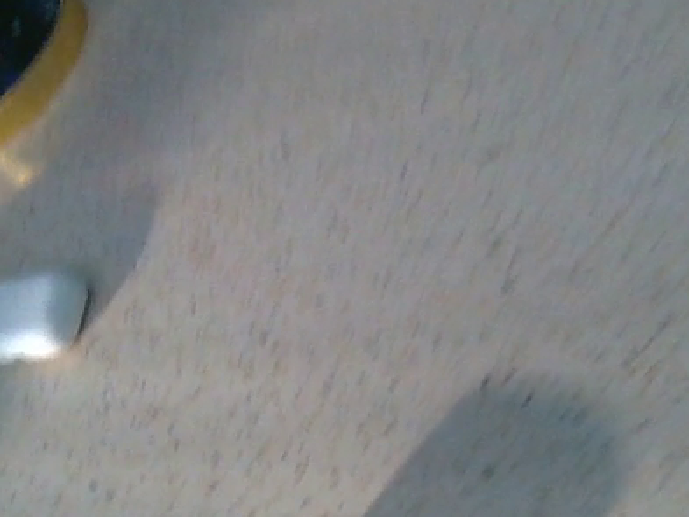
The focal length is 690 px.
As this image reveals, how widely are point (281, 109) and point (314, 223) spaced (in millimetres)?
77

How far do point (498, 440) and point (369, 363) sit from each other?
2.32 inches

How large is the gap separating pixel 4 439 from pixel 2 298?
0.07 m

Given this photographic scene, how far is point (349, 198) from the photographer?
0.30m

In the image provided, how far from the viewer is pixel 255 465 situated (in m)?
0.26

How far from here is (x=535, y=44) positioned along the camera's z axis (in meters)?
0.30

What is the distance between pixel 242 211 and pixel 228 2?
0.515 feet

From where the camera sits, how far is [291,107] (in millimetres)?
347

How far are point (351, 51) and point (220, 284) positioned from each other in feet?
0.43

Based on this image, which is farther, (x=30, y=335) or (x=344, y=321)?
(x=30, y=335)

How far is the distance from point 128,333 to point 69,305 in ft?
0.11

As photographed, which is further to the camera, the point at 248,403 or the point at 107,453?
the point at 107,453

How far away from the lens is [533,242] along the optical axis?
0.25 meters

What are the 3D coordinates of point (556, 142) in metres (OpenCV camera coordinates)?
(0.082, -0.044, 0.267)

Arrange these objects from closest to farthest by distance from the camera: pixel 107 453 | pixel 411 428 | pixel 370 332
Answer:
pixel 411 428 → pixel 370 332 → pixel 107 453

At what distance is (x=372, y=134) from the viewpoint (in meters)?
0.31

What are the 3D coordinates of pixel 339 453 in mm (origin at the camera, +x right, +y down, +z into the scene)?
(-2, 71, 244)

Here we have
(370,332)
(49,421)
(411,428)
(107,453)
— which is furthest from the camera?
(49,421)

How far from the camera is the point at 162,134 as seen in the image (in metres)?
0.39

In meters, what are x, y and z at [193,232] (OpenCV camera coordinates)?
(-0.072, -0.012, 0.336)

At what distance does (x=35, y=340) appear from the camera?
0.33 meters

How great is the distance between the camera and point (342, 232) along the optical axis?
29.4 cm

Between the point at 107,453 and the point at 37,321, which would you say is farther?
the point at 37,321
